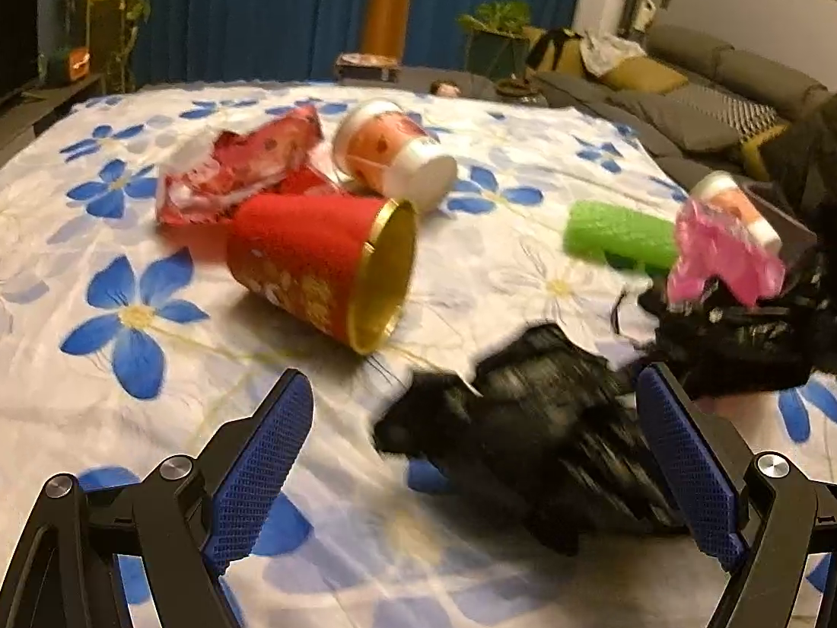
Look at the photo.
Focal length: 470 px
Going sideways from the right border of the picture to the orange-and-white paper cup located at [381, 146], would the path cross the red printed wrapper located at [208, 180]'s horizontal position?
no
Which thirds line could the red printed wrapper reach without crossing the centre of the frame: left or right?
left
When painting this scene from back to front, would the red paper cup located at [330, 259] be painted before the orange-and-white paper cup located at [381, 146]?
no
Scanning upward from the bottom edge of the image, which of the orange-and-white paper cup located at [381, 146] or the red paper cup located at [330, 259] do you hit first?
the red paper cup
